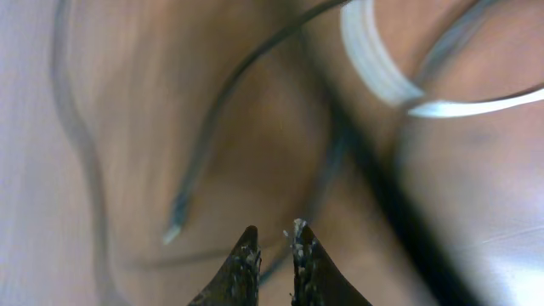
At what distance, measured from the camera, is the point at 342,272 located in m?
0.143

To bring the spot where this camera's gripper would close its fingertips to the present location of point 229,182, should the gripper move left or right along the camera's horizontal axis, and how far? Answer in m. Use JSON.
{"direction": "left", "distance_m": 0.025}

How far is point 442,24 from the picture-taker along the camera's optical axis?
12.4 centimetres

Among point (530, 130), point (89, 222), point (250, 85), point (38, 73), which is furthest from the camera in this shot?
point (38, 73)

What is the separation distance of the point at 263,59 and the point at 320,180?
0.259 feet

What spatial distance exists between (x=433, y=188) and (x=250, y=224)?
0.100m

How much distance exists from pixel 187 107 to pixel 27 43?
24.7cm

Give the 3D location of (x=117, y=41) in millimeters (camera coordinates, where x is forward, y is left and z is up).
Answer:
(229, 127, 93)

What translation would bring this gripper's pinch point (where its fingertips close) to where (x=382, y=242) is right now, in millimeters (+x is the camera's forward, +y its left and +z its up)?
(39, -56, -10)

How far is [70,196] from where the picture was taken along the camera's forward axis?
0.257 m

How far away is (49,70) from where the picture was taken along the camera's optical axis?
27.7 centimetres

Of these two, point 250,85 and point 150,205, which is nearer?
point 250,85

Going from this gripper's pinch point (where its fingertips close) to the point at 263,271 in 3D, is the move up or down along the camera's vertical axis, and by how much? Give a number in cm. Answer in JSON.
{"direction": "down", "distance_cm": 3.6}

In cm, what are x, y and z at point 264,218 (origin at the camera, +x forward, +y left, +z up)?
(16.3, 0.3, -3.9)

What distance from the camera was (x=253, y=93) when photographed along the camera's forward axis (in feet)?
0.551

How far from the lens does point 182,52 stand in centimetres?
19.5

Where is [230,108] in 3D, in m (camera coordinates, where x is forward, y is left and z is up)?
(0.176, 0.025, 0.028)

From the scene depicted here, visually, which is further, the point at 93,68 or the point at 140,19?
the point at 93,68

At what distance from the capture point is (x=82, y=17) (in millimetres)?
253

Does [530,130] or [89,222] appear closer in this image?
[530,130]

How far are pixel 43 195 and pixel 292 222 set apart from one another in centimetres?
27.3

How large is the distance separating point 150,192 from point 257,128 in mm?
103

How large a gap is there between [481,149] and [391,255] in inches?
2.45

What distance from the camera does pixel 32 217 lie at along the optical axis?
0.288 metres

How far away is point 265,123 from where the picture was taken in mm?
164

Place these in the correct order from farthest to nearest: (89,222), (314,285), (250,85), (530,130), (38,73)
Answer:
1. (38,73)
2. (89,222)
3. (250,85)
4. (530,130)
5. (314,285)

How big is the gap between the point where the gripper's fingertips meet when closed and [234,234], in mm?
83
